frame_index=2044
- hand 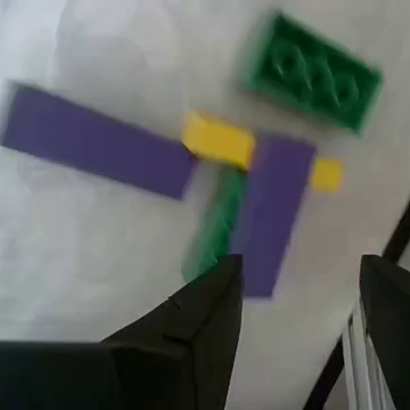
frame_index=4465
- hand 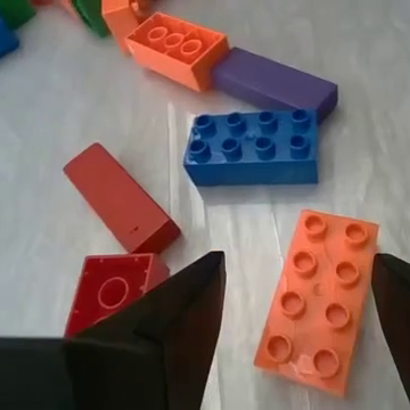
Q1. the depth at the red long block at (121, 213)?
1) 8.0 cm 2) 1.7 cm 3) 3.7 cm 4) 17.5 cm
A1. 4)

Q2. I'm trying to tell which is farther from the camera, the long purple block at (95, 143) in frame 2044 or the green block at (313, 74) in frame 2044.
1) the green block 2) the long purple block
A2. 1)

